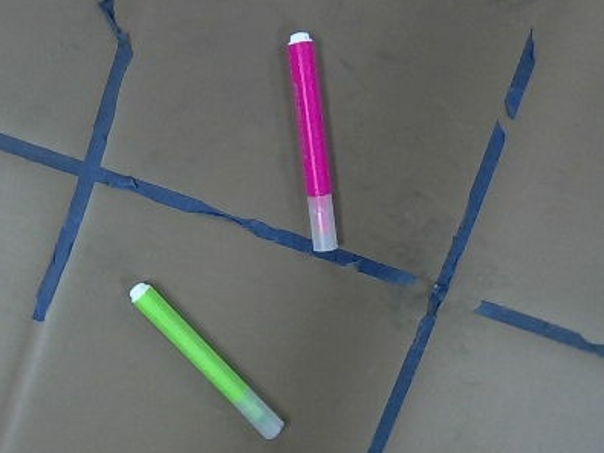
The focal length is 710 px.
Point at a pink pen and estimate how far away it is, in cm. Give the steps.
Location: (300, 46)
Opposite edges: (299, 32), (327, 249)
Size in pixels = √((327 − 299)² + (249 − 32)²) = 219 px
Physical size ≈ 13.3 cm
Distance = focal length × physical size ÷ size in pixels = 710 × 13.3 ÷ 219 = 43.1 cm
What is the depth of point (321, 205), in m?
0.441
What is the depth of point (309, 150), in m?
0.435
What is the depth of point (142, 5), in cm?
42.7
